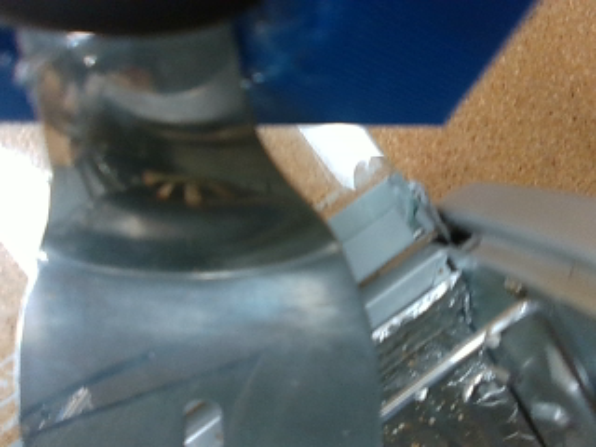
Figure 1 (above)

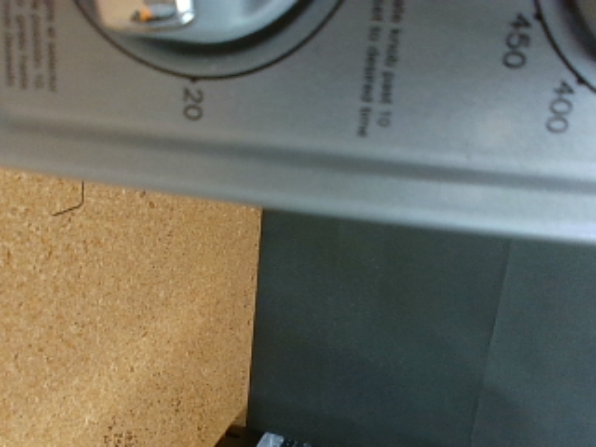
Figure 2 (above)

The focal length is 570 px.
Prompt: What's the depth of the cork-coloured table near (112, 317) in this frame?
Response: It's about 11.0 inches away.

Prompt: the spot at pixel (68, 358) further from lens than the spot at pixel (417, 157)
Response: yes

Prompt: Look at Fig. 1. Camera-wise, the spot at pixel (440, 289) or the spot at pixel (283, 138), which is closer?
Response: The spot at pixel (440, 289) is nearer.

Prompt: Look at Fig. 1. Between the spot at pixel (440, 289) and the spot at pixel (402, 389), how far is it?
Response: ~2.2 inches

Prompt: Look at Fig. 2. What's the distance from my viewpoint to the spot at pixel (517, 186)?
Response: The depth is 2.9 inches.

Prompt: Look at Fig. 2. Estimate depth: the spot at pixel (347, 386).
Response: Its depth is about 19.1 inches.

